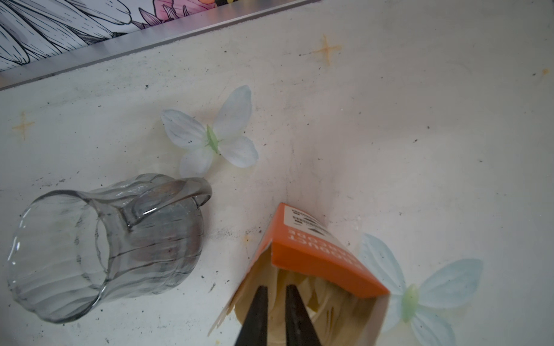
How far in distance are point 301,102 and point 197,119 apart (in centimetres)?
11.4

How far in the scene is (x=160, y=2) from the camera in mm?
240

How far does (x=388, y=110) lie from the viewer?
0.199m

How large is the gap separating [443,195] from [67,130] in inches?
16.42

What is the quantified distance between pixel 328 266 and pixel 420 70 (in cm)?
20.8

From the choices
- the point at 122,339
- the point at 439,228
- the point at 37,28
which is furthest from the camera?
the point at 37,28

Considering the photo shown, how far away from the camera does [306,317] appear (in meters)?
0.071

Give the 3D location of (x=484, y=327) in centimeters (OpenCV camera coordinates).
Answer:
(18.1, 12.5, 17.1)

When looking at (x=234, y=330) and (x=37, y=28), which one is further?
(x=37, y=28)

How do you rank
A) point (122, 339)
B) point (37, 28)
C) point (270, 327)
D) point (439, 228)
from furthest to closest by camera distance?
1. point (37, 28)
2. point (122, 339)
3. point (439, 228)
4. point (270, 327)

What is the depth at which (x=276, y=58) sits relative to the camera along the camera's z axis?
220 mm

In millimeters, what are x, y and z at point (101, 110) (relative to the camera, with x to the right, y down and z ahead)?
(-209, -69, 243)

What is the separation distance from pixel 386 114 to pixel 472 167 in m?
0.088

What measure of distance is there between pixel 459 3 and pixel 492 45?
0.049m

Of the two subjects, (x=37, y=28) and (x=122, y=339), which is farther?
(x=37, y=28)

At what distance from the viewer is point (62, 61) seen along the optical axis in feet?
0.878

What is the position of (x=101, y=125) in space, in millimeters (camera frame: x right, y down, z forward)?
(-207, -52, 241)

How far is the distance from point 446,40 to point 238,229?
0.265 meters

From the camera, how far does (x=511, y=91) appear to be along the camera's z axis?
0.615ft

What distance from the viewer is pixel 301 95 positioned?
21.2 centimetres

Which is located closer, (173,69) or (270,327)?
(270,327)

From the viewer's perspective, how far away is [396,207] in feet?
0.624

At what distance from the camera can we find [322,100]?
208mm
